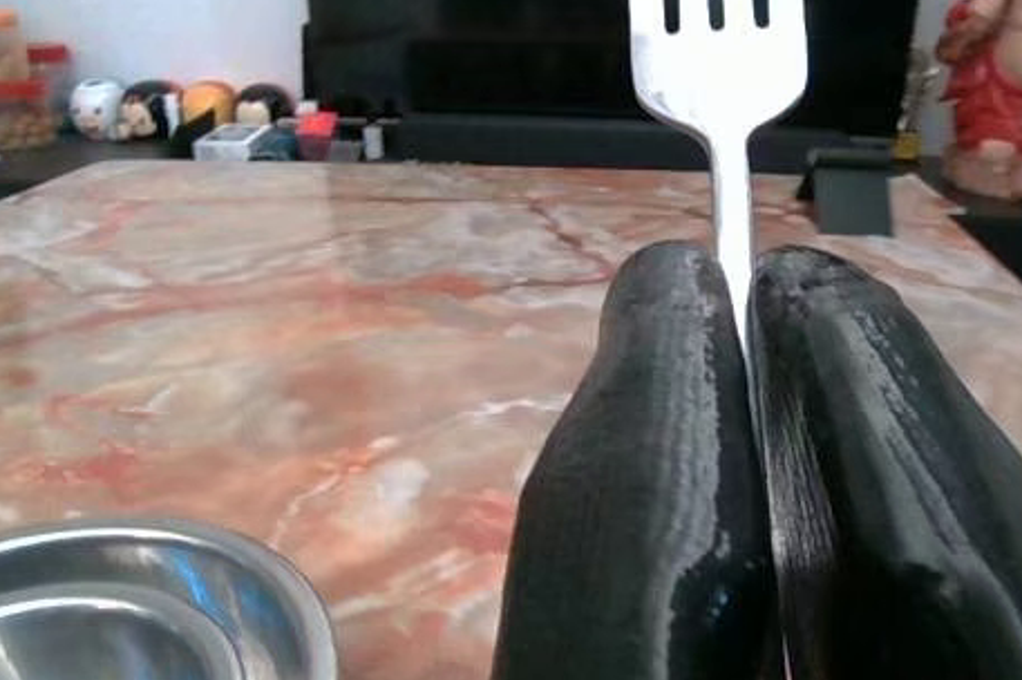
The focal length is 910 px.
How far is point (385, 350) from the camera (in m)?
0.524
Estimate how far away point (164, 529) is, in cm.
29.0
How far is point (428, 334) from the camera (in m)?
0.545
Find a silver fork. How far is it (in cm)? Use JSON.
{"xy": [716, 83], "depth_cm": 11.9}
